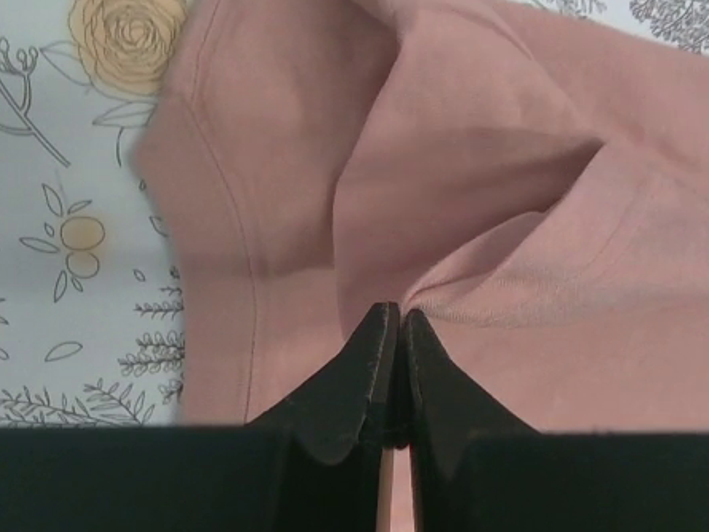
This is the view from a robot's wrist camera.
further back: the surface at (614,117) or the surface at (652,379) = surface at (652,379)
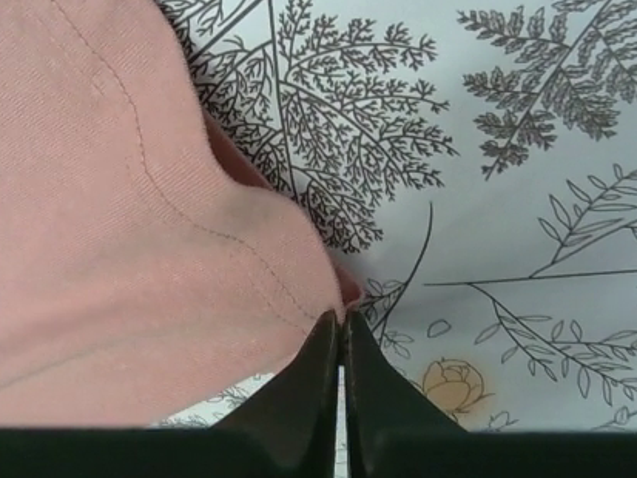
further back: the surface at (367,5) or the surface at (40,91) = surface at (40,91)
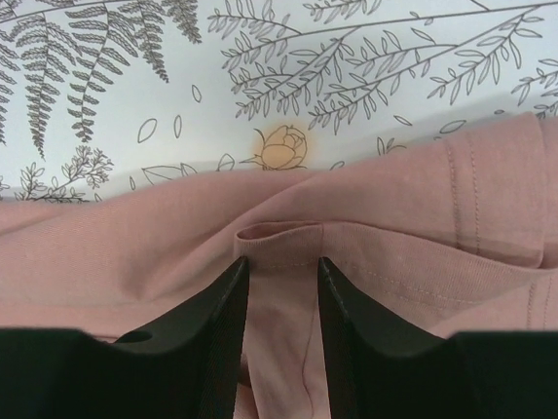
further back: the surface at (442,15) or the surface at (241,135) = surface at (241,135)
